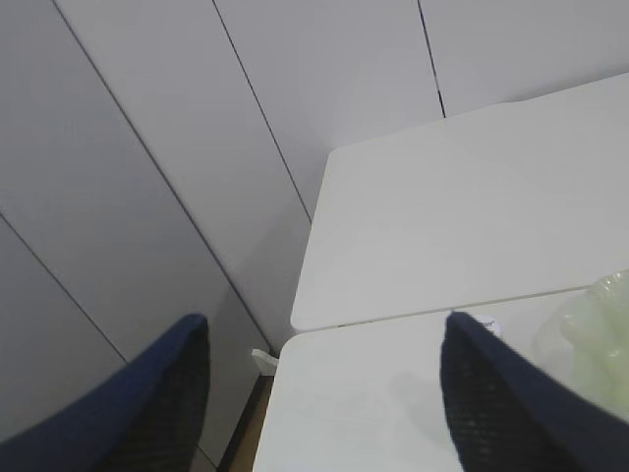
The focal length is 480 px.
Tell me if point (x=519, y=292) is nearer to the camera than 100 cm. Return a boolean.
True
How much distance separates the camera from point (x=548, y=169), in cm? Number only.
79.9
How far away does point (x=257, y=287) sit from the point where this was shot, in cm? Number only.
149.0
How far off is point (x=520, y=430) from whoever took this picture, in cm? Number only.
7.5
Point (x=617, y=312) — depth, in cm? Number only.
50.6
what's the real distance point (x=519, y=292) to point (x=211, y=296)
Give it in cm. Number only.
97.8
